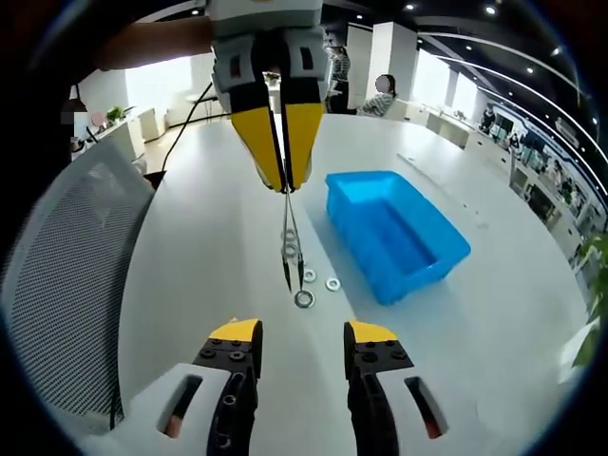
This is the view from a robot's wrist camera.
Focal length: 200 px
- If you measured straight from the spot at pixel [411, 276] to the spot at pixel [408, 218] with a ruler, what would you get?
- The distance of the spot at pixel [411, 276] from the spot at pixel [408, 218] is about 14.6 centimetres.
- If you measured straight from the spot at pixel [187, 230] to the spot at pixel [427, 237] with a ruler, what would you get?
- The distance of the spot at pixel [187, 230] from the spot at pixel [427, 237] is about 31.7 centimetres.
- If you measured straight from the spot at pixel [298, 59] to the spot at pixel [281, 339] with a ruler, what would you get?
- The distance of the spot at pixel [298, 59] from the spot at pixel [281, 339] is about 21.0 centimetres.
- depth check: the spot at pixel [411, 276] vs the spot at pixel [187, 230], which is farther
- In this photo, of the spot at pixel [411, 276] and the spot at pixel [187, 230], the more distant one is the spot at pixel [187, 230].
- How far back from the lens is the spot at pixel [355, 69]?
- From where the picture was taken, the spot at pixel [355, 69] is about 303.4 centimetres away.
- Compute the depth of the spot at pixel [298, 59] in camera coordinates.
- The spot at pixel [298, 59] sits 9.1 centimetres from the camera.
